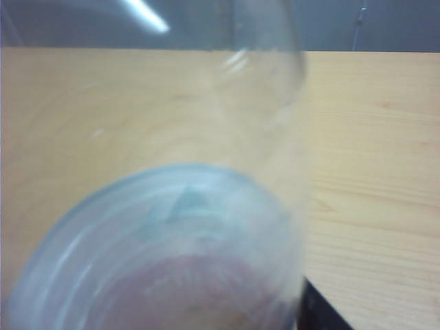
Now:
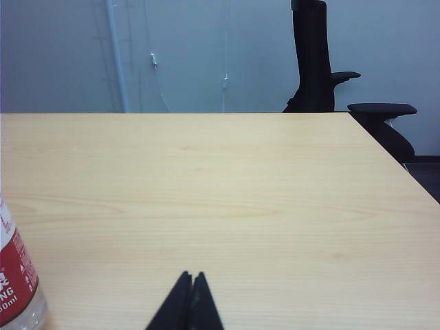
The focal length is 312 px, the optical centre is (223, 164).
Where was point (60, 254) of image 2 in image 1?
[258, 276]
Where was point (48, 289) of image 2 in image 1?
out of view
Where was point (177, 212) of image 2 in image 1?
[426, 224]
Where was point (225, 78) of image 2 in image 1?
[363, 7]
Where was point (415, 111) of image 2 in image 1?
out of view
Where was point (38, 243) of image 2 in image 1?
[219, 247]
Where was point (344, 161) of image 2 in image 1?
out of view
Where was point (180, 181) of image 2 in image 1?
[402, 162]
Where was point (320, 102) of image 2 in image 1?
out of view
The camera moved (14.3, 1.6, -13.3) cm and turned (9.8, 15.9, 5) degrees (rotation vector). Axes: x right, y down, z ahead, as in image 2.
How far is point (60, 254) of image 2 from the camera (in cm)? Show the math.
In image 1: (258, 276)
Lens distortion: small
With the camera's turn undone = (258, 276) rotated by (-9.8, -15.9, -5) degrees = (183, 342)
Shift in x = 183 - 60 = 123 px
Pixels from centre = 183 - 223 = -40 px
Depth = (focal length * move right - pixels from centre * move ahead) / shift = (312 * 14.3 - (-40) * (-13.3)) / 123 = (4461.6 - 532) / 123 = 3929.6 / 123 = 31.9 cm
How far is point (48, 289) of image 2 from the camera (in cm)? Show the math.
In image 1: out of view, so can't triangulate
Depth by eye: about 28.5 cm
